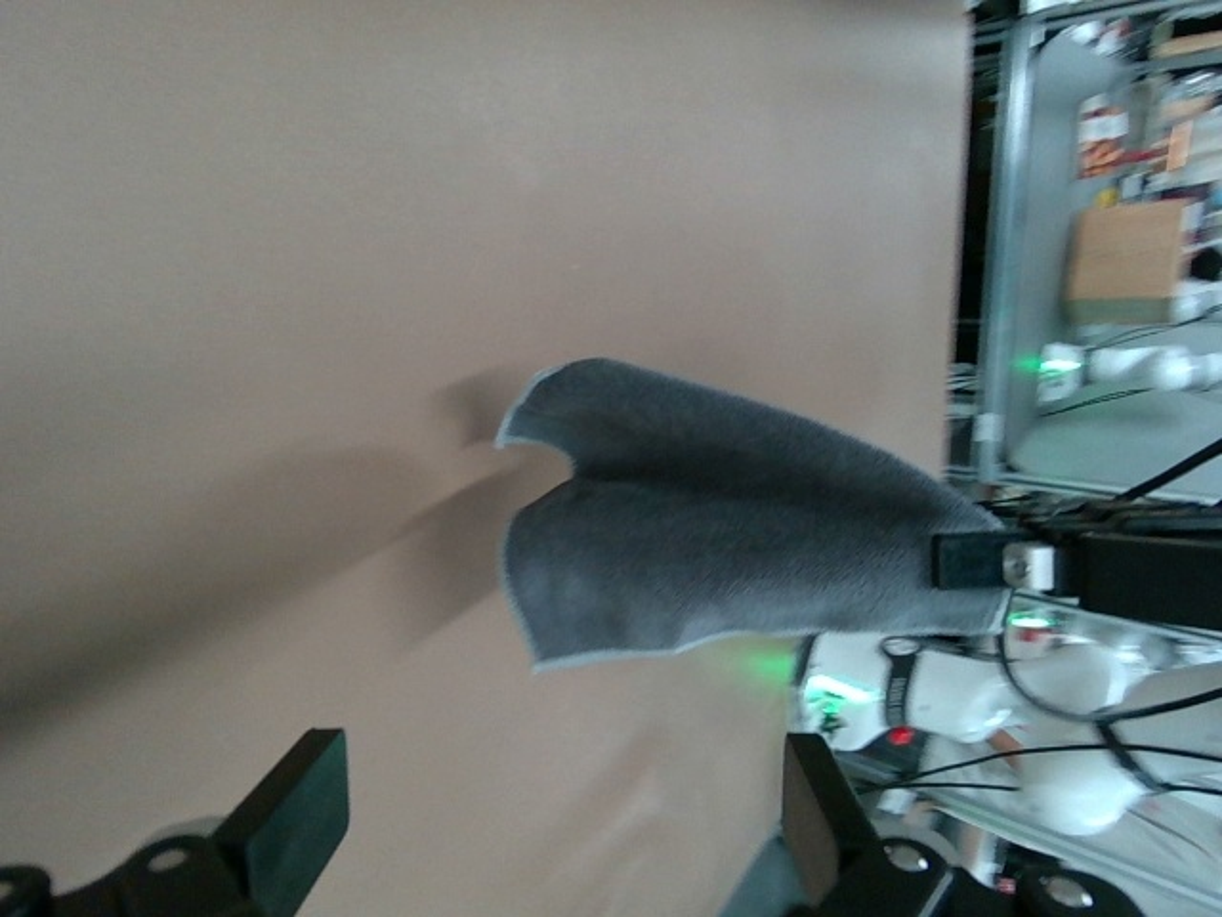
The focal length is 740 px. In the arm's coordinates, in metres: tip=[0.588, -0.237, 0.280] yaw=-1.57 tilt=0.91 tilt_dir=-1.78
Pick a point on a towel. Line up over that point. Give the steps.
Towel: pixel (726, 516)
Where the gripper would land: (103, 513)
Gap right in the picture ~ 0.217 m
Gap up in the picture ~ -0.021 m
Picture right, in the arm's axes = (cos(yaw), sin(yaw)) = (cos(-1.57), sin(-1.57)) = (0.001, -1.000)
Picture up, in the arm's axes = (-sin(yaw), cos(yaw)) = (1.000, 0.001)
Move = gap right * picture right + gap up * picture up = 0.217 * (0.001, -1.000) + (-0.021) * (1.000, 0.001) = (-0.021, -0.217) m
Target = tip + move = (0.588, -0.237) + (-0.021, -0.217) = (0.567, -0.454) m
Length of the move = sqrt((-0.021)**2 + (-0.217)**2) = 0.218 m
Lined up before the move (within 0.02 m)? 0.218 >= 0.02, so no
